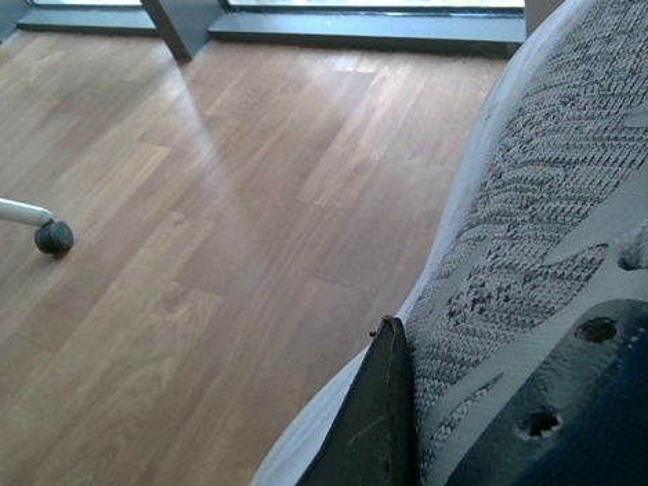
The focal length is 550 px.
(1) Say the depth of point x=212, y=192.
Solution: 41.2 in.
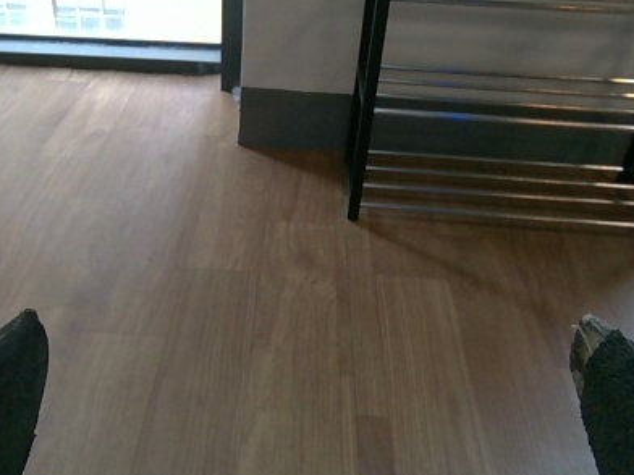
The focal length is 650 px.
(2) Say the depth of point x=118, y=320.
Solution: 31.3 in.
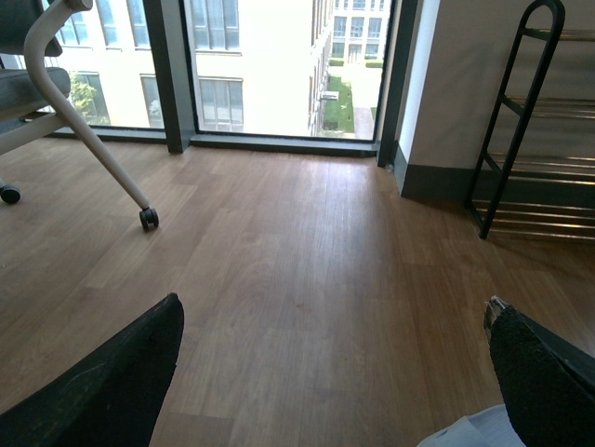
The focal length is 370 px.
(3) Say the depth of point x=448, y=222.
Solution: 42.4 in.
